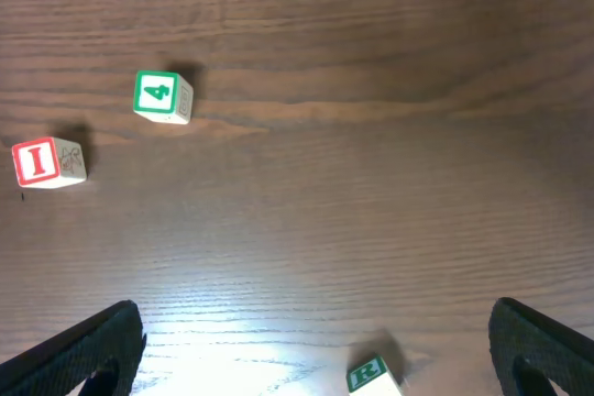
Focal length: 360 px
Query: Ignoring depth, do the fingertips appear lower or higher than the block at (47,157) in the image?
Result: lower
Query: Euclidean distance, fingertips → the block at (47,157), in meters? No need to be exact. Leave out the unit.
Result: 0.24
